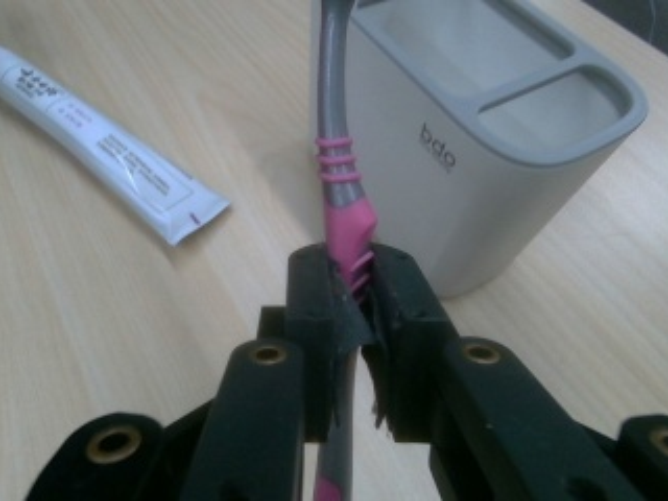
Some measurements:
The direct distance between the pink-and-grey toothbrush at [339, 165] and the surface at [401, 67] works out to 8.9 centimeters.
The pink-and-grey toothbrush at [339, 165] has a depth from the camera of 10.7 centimeters.
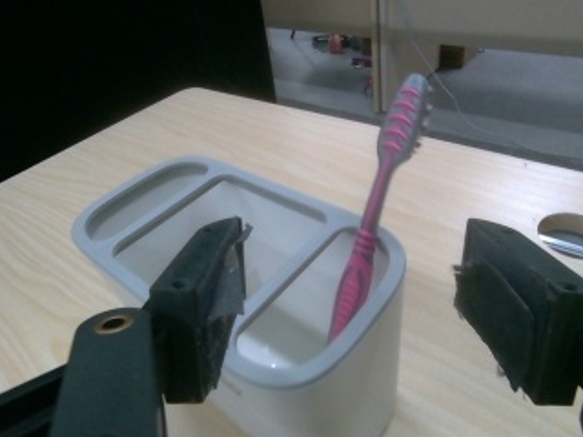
The direct distance between the pink toothbrush at [372, 215] and the surface at [130, 91] works out to 96.4 centimeters.
The pink toothbrush at [372, 215] has a depth from the camera of 15.2 centimeters.
